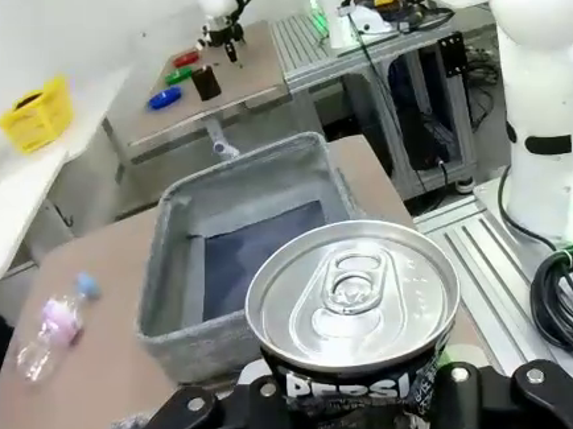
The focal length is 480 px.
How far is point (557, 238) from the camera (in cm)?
59.4
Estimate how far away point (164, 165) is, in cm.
308.8
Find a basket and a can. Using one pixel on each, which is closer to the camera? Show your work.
Basket: pixel (38, 119), depth: about 159.3 cm
Can: pixel (353, 306), depth: about 11.2 cm
Comparison: 11.2 < 159.3
Answer: can
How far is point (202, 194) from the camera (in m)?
0.616
